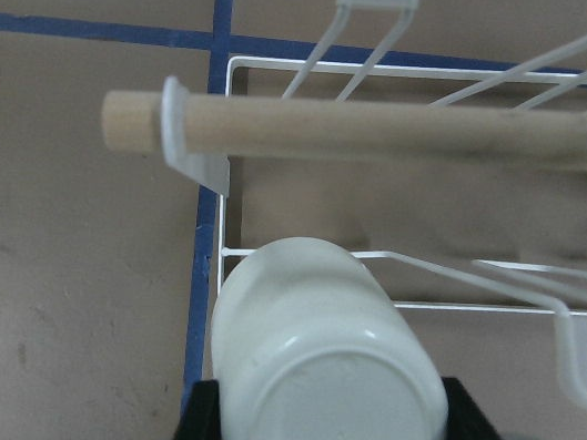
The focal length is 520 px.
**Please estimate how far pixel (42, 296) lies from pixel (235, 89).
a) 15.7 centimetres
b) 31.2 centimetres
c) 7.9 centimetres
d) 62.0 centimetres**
a) 15.7 centimetres

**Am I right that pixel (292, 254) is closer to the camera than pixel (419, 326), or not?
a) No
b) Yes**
b) Yes

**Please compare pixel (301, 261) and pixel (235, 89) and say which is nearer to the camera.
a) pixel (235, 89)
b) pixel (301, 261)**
b) pixel (301, 261)

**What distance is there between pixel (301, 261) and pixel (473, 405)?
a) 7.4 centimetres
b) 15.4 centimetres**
a) 7.4 centimetres

